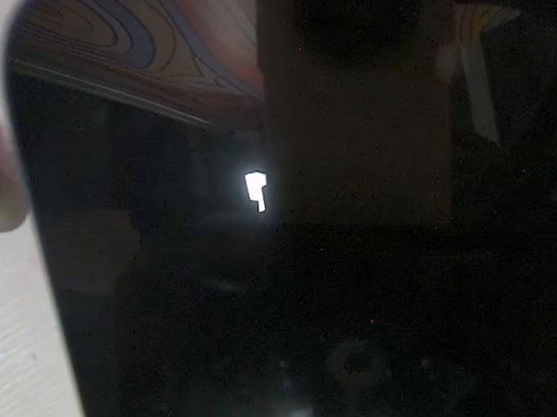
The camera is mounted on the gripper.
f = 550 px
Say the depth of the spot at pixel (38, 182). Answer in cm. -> About 6.2 cm.
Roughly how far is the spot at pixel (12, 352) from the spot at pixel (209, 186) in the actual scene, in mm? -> About 128 mm.
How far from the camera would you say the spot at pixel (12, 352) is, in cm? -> About 16.1 cm.
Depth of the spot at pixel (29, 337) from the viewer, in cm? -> About 16.1 cm.
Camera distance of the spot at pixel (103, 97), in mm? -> About 59 mm.
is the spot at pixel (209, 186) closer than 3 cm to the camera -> No.
